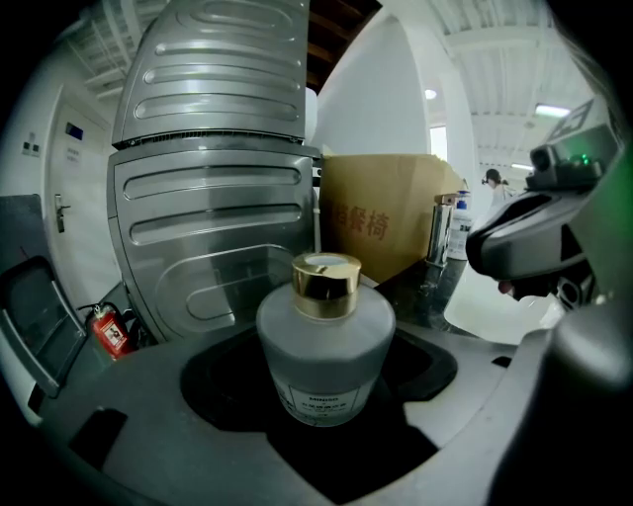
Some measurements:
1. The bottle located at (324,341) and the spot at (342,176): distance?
about 58.1 cm
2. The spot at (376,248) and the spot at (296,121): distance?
about 44.8 cm
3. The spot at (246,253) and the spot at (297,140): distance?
about 31.6 cm
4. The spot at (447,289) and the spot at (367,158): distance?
about 44.0 cm
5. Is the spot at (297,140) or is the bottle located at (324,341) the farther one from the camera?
the spot at (297,140)
